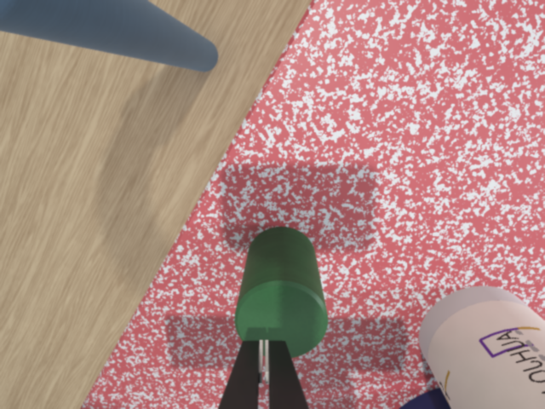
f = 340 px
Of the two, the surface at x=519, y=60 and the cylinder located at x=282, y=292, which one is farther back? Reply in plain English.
That's the surface at x=519, y=60.
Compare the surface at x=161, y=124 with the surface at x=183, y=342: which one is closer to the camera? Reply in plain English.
The surface at x=183, y=342, I think.
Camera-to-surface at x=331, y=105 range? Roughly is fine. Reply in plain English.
Approximately 17 cm.
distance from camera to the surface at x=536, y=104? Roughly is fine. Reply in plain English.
About 17 cm from the camera.
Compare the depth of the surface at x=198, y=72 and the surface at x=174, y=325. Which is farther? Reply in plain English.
My answer is the surface at x=198, y=72.
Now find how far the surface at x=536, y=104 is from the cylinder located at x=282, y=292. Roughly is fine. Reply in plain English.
I get 16 cm.
